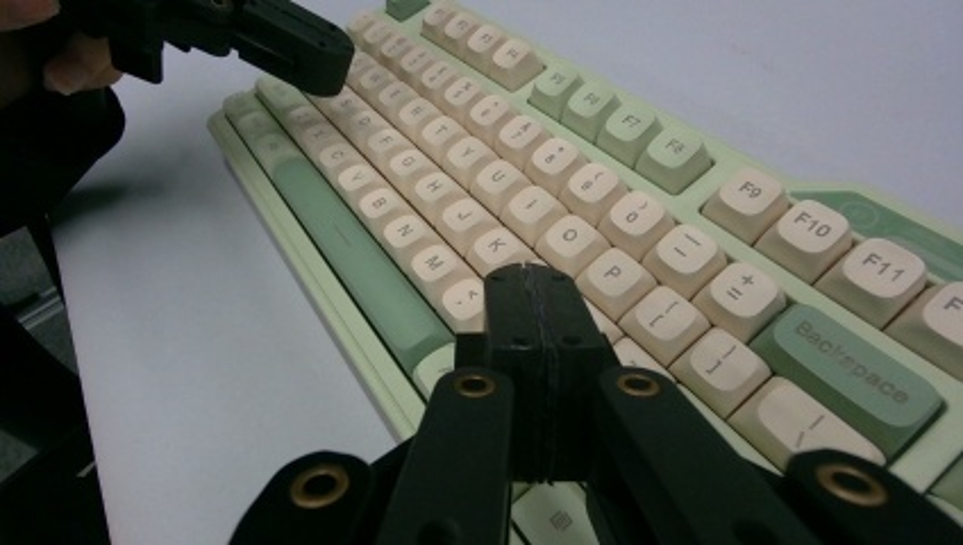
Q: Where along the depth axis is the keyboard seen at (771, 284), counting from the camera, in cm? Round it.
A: 13
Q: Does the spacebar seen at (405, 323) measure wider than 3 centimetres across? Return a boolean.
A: False
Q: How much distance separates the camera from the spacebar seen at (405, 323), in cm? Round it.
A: 15
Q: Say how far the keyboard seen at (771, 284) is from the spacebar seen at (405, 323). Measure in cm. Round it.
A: 10
